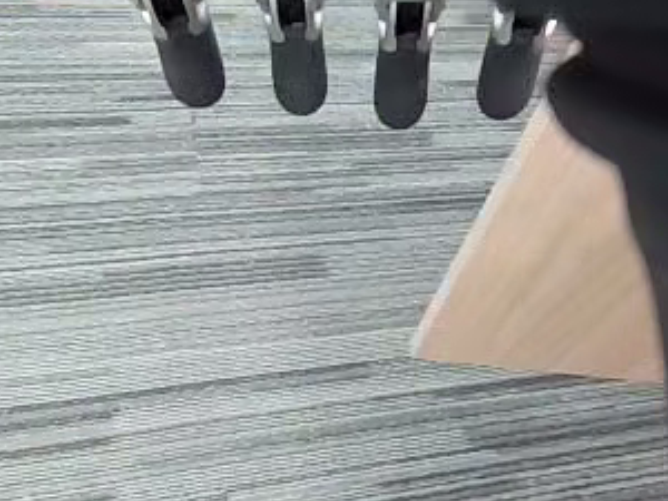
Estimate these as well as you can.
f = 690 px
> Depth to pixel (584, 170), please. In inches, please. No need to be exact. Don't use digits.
Fourteen inches
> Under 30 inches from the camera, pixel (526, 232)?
Yes
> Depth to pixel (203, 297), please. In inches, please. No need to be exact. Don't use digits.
Twenty-two inches
